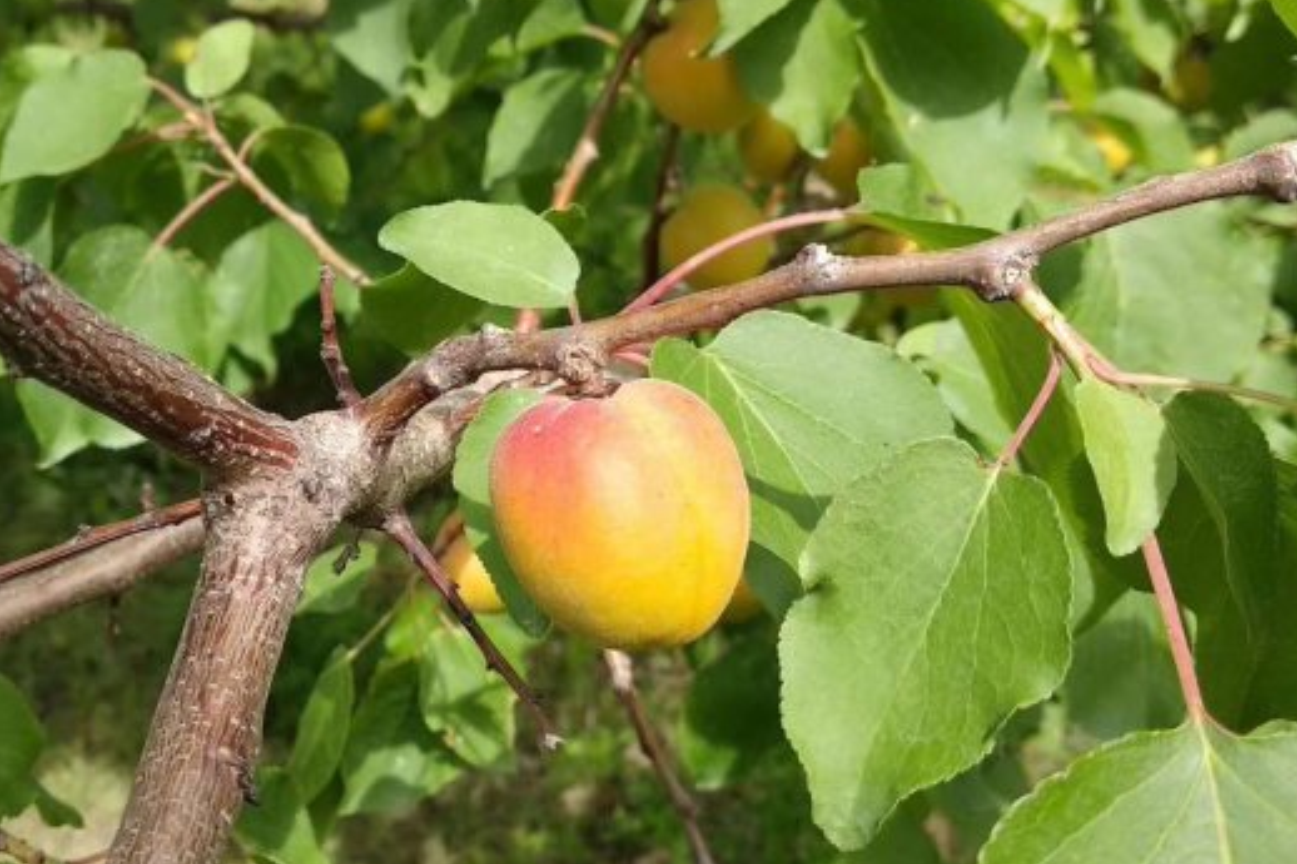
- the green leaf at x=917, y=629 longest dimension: 6.8 centimetres
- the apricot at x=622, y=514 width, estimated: 4.5 centimetres
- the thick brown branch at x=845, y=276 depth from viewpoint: 37.6 centimetres
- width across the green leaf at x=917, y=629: 4.6 centimetres
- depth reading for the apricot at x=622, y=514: 36.4 centimetres
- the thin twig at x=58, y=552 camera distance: 37.6 centimetres
